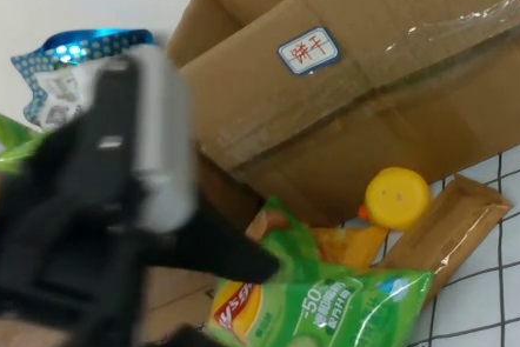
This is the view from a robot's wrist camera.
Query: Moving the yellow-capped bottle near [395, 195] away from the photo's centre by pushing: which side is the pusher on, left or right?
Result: Left.
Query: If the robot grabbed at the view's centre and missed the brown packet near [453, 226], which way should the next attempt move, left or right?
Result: Right.
